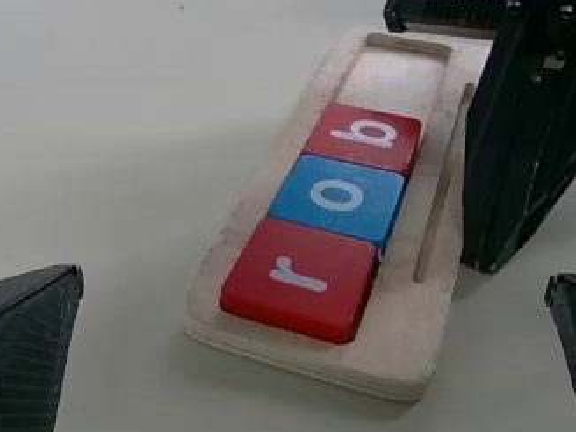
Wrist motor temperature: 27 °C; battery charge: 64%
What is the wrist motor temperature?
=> 27 °C
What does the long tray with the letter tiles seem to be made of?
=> Wood
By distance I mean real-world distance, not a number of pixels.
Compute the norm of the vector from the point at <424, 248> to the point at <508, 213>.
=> 2.5 centimeters
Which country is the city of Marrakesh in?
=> Morocco
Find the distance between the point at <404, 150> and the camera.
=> 22.8 centimeters
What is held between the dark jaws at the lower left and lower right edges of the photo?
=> Nothing
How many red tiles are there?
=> Two
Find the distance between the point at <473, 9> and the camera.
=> 24.4 centimeters
